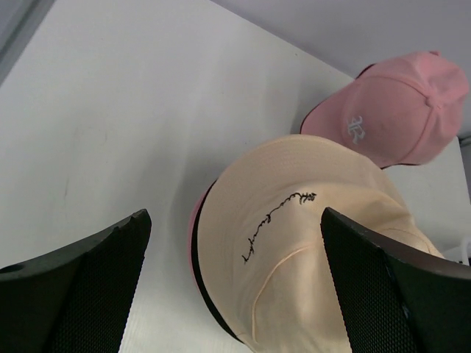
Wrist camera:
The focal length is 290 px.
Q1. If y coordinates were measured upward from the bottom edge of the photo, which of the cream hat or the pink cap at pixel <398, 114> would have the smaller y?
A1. The cream hat

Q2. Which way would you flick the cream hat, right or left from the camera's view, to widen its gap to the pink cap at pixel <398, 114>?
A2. Left

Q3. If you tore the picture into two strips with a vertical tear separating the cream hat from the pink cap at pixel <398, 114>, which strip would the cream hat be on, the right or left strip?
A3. Left

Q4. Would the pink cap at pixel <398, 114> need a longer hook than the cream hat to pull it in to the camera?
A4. Yes

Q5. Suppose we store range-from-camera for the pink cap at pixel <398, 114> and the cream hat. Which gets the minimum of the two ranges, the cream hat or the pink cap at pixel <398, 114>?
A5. The cream hat

